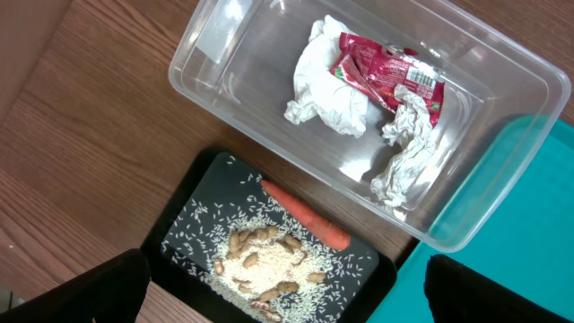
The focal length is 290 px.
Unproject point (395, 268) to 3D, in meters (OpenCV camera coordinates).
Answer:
(0.133, 0.132, 0.361)

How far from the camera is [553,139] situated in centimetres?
34.4

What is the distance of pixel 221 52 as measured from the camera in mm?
329

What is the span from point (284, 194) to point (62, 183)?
304 mm

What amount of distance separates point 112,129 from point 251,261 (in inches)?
9.88

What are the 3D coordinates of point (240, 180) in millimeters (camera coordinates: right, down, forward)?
(-60, 23, 371)

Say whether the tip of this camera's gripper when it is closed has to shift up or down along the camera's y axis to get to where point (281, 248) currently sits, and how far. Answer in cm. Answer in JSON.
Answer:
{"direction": "down", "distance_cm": 7.6}

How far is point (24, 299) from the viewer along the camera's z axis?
40.2 centimetres

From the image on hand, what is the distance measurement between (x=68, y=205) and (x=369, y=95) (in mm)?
415

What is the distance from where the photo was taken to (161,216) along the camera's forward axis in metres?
0.381

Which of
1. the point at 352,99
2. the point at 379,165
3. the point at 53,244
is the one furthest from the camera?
the point at 53,244

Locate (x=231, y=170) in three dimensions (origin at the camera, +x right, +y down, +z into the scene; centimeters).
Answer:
(-7.1, 1.0, 37.1)

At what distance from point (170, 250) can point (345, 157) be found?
0.849 feet

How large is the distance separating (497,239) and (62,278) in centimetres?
57.6

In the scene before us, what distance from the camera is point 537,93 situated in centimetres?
25.8

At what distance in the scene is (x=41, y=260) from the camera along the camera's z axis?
39.8cm

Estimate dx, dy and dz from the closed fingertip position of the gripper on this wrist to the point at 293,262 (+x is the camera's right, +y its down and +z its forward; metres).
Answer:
(0.008, 0.094, 0.276)

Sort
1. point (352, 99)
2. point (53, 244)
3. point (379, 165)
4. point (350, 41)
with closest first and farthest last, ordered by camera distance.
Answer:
point (350, 41), point (352, 99), point (379, 165), point (53, 244)

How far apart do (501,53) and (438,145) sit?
0.124m

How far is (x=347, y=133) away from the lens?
0.333 meters

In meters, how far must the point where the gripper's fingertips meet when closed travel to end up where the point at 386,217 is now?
0.238

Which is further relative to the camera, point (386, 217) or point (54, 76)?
point (54, 76)

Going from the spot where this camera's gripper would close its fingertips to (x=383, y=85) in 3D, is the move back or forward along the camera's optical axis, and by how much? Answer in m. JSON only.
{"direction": "forward", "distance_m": 0.217}

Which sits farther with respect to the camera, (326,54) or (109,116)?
(109,116)

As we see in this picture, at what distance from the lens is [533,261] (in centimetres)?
35.6

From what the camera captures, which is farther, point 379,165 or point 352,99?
point 379,165

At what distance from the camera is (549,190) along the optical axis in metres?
0.349
